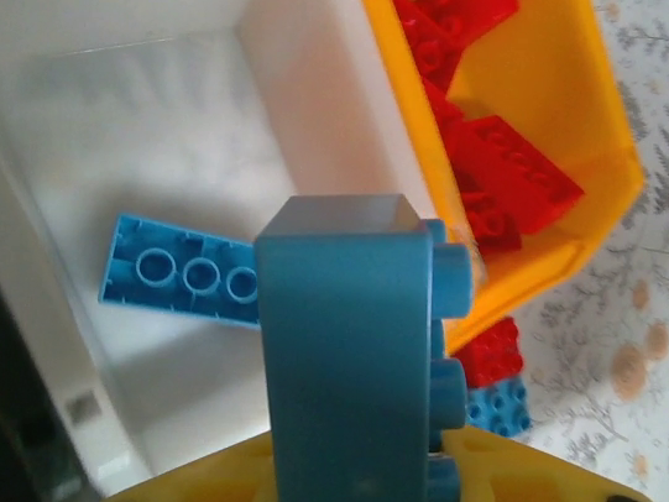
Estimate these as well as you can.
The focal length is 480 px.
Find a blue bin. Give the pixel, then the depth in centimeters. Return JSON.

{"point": null, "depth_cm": null}

Need the farther of the point at x=622, y=353 and the point at x=48, y=8 from the camera. Return JSON.

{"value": "point at x=622, y=353"}

If I'm looking through this camera, how far away is the point at x=601, y=323 (centimeters)? Return JSON.

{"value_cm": 31.1}

Can you see a white bin? Return JSON.

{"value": true}

Find a blue brick. Give the pixel, then the depth in centimeters. Return JSON.

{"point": [344, 369], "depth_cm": 5.6}

From the camera, how far is the orange bin at x=573, y=84 (centimeters)? Return JSON.

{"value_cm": 22.1}

